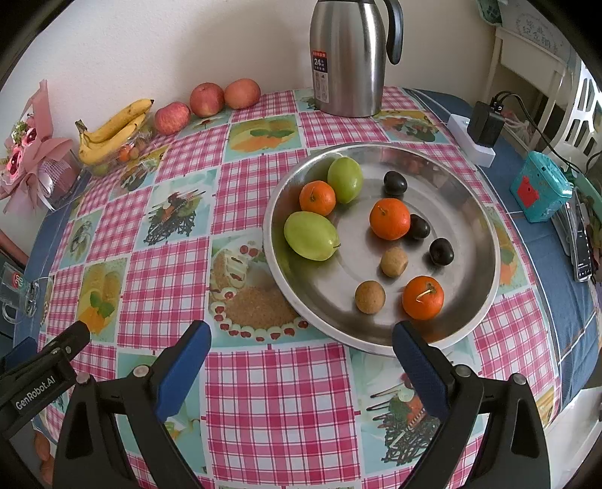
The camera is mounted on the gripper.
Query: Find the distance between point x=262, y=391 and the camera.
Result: It's 16.3 centimetres away.
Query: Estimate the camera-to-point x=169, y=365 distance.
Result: It's 6.9 centimetres away.
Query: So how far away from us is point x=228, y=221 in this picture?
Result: It's about 24.8 centimetres away.
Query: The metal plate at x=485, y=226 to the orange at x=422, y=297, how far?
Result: Looks like 12.0 centimetres.
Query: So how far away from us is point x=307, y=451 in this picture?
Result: About 13.3 centimetres from the camera.
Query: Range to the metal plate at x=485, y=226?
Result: I'd say 18.0 centimetres.
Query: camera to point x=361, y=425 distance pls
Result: Approximately 14.0 centimetres.
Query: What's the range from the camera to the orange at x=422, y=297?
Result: That's 15.7 centimetres.
